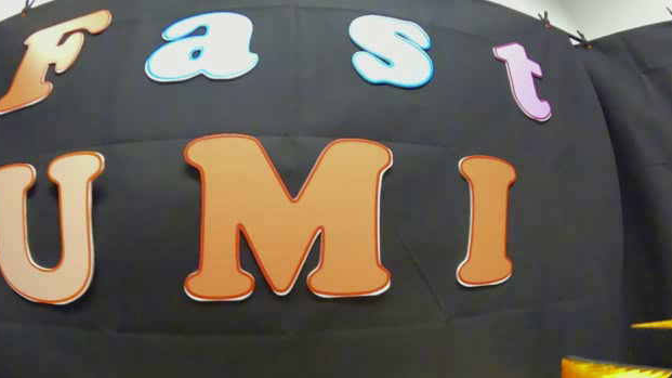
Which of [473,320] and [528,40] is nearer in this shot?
[473,320]

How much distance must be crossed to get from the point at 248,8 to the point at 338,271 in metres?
0.681

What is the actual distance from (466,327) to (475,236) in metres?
0.213

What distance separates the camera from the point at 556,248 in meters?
0.720

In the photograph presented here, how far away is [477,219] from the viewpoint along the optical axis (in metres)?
0.665

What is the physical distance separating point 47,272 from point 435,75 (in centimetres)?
93.0

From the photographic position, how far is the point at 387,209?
24.73 inches

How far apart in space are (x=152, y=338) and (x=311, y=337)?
0.298 metres

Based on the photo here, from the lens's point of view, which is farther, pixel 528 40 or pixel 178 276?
pixel 528 40

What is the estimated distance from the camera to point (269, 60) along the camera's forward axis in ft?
2.165

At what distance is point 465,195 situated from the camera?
68.0cm

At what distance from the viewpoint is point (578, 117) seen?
85.8cm

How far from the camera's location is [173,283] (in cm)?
52.8

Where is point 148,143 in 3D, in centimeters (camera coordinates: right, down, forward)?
(-33.8, -11.0, 56.9)

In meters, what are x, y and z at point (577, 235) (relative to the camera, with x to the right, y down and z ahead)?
(0.643, 0.100, 0.753)

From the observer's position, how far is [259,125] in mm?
619

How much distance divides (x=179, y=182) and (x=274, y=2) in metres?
0.522

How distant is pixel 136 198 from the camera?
542mm

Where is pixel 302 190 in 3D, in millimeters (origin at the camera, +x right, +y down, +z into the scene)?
(-58, 1, 599)

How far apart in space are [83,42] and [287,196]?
665 mm
